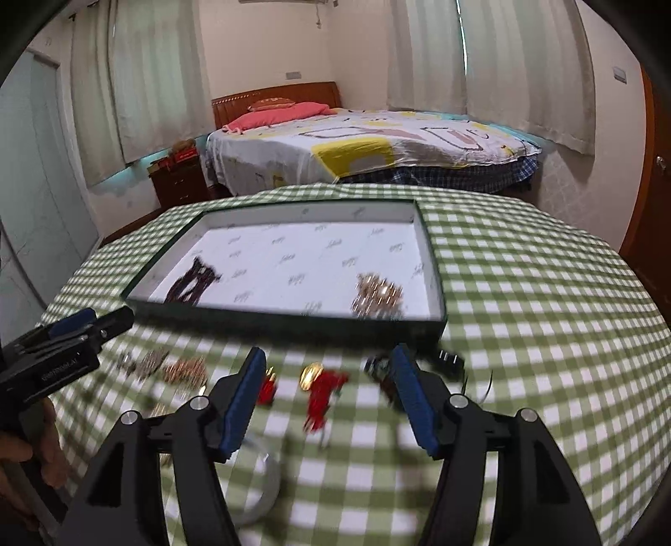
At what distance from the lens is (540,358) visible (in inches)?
6.07

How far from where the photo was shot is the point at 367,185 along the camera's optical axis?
510mm

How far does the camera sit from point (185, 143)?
5.519ft

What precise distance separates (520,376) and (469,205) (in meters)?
0.375

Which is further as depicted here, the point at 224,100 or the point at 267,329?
the point at 224,100

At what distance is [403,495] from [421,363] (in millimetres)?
97

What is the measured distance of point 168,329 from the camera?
9.01 inches

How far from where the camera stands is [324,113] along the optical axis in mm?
1894

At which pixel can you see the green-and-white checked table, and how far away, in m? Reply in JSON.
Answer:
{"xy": [524, 294], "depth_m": 0.211}

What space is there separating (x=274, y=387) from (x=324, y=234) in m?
0.214

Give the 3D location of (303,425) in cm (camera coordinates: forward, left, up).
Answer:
(15.1, 1.5, -9.0)

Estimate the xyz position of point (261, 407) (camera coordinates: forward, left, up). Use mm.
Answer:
(163, 47, -84)

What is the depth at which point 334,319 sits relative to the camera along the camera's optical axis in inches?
6.92

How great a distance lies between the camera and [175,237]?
32.1cm

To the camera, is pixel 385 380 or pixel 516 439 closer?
pixel 516 439

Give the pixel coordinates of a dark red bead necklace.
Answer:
(190, 281)

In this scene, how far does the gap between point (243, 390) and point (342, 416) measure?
0.092 meters

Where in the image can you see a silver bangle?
(269,484)

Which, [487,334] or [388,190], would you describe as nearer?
[487,334]

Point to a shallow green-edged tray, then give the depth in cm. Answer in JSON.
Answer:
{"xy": [293, 324], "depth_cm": 18.8}

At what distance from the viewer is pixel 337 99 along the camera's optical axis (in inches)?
91.56
